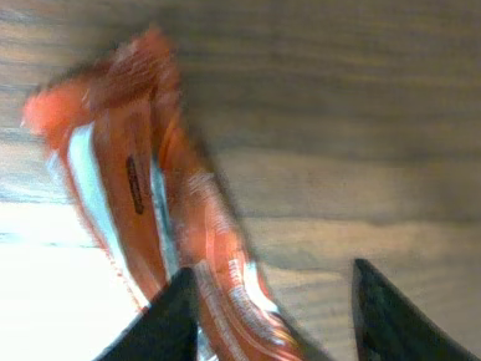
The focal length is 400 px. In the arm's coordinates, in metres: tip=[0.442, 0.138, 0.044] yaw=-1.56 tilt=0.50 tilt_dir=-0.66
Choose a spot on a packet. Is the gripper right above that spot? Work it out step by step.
Packet: pixel (126, 161)
Spot straight below the gripper: (221, 247)
Gap right in the image ≈ -0.031 m
Gap up in the image ≈ 0.030 m
Image right, in the arm's axes = (cos(yaw), sin(yaw)) = (cos(-1.56), sin(-1.56)) = (0.011, -1.000)
Image up, in the arm's axes = (-sin(yaw), cos(yaw)) = (1.000, 0.011)
Move = gap right × image right + gap up × image up = -0.031 × (0.011, -1.000) + 0.030 × (1.000, 0.011) = (0.030, 0.031) m
Goal = tip + move = (0.442, 0.138) + (0.030, 0.031) = (0.472, 0.169) m
Distance to move = √(0.030² + 0.031²) = 0.043 m
Lined up (within 0.02 m)? 0.043 ≥ 0.02, so no
